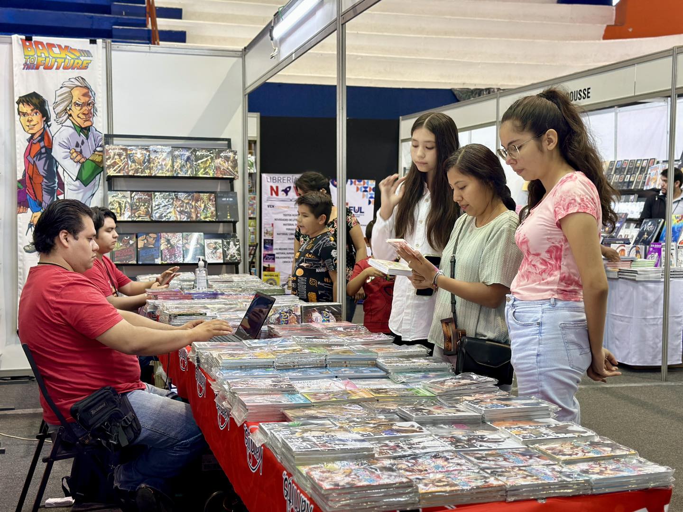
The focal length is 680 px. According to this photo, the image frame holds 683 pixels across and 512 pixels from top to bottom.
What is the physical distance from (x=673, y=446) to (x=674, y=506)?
0.99 m

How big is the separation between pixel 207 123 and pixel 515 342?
4.91m

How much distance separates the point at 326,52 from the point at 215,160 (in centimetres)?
651

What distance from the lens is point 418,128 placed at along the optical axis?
2.77 m

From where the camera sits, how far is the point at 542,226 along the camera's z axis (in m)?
1.96

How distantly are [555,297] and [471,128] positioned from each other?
678 centimetres

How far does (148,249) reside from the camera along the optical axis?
591 centimetres

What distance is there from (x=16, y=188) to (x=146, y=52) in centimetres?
167

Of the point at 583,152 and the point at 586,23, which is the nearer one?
the point at 583,152

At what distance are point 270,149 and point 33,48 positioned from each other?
11.9ft

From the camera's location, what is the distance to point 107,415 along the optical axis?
2527mm

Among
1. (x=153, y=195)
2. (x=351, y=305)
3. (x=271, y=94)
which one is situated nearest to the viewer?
(x=351, y=305)

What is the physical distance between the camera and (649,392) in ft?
17.9

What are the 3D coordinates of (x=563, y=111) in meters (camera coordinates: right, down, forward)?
(0.67, -0.44, 2.04)

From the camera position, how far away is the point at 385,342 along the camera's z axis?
2.64 meters

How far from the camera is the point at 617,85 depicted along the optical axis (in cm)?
635

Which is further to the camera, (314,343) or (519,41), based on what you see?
(519,41)

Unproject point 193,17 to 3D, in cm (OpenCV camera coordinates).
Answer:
(-251, -403, 1142)

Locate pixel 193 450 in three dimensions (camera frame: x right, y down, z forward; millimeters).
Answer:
(-605, 794, 2754)

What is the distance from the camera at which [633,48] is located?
12461mm

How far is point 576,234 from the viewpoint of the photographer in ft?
6.13

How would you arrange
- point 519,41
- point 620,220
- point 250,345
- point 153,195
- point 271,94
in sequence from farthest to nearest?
point 519,41
point 271,94
point 620,220
point 153,195
point 250,345

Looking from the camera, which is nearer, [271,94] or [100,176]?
[100,176]
